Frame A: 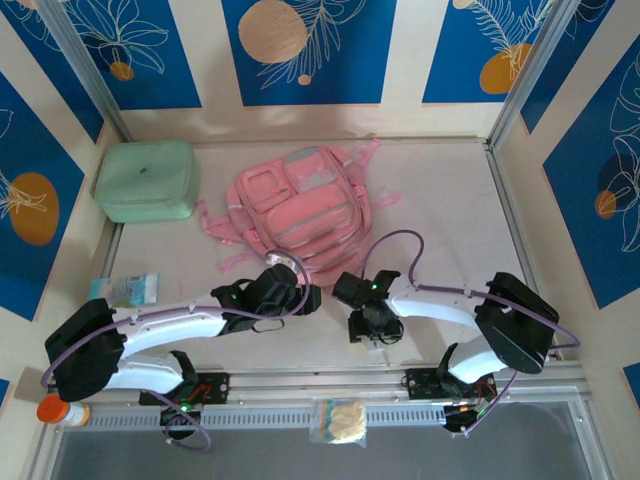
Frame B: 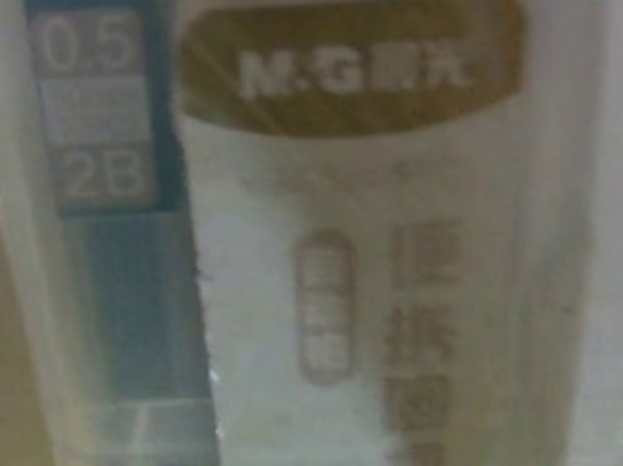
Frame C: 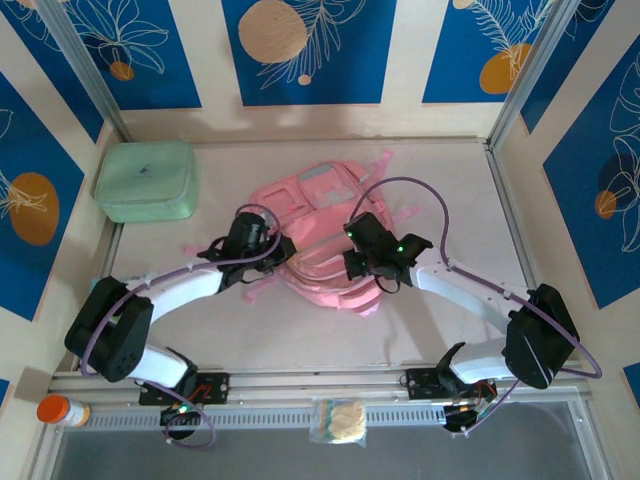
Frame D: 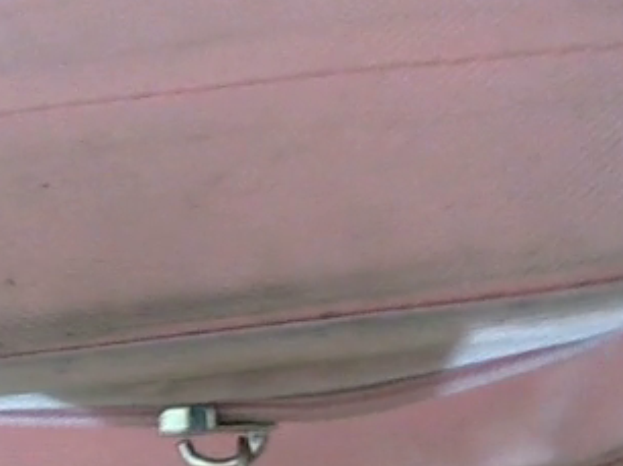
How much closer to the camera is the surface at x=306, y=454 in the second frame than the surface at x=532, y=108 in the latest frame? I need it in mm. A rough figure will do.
36mm
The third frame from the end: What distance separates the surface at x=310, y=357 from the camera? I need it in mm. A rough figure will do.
63mm
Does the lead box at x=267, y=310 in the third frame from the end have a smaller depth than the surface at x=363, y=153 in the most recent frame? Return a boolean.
True
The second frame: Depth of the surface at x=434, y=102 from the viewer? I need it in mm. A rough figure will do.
55mm
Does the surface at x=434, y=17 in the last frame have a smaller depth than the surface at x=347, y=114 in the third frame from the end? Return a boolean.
False
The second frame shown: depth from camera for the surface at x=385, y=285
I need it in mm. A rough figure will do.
61mm
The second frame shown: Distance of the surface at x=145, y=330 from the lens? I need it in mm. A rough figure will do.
63mm
